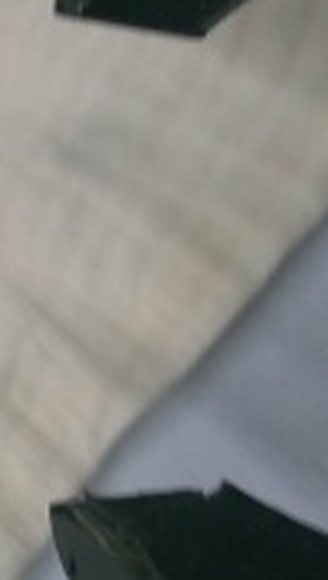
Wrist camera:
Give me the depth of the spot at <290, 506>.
~13.1 cm

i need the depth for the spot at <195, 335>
~13.9 cm

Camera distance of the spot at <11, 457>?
~15.4 cm

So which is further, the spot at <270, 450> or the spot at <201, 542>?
the spot at <270, 450>

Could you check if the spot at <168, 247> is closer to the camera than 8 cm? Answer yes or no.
no

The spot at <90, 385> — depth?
~14.7 cm

